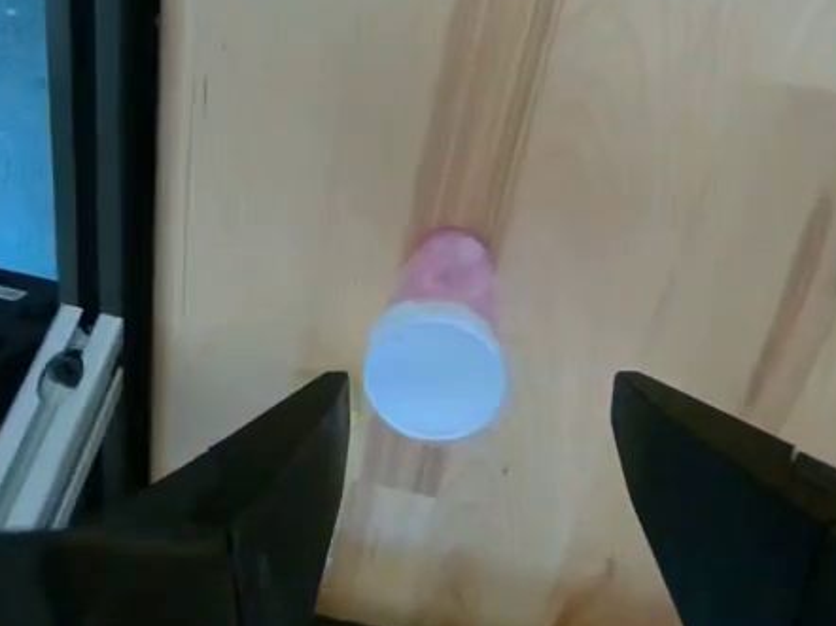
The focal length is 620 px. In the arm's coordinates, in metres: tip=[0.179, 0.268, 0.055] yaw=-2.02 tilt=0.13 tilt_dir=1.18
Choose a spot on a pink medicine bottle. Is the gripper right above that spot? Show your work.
Pink medicine bottle: at (437, 362)
Going straight down, the gripper lands at: (498, 394)
Error right in the image ≈ -0.010 m
Error up in the image ≈ 0.007 m
Image right, in the arm's axes = (cos(yaw), sin(yaw)) = (cos(-2.02), sin(-2.02)) = (-0.434, -0.901)
Image up, in the arm's axes = (-sin(yaw), cos(yaw)) = (0.901, -0.434)
Move = error right · image right + error up · image up = -0.010 · (-0.434, -0.901) + 0.007 · (0.901, -0.434) = (0.011, 0.006) m
Target = tip + move = (0.179, 0.268) + (0.011, 0.006) = (0.190, 0.274) m
Length of the move = √(0.011² + 0.006²) = 0.013 m
Lined up (within 0.02 m)? 0.013 < 0.02, so yes
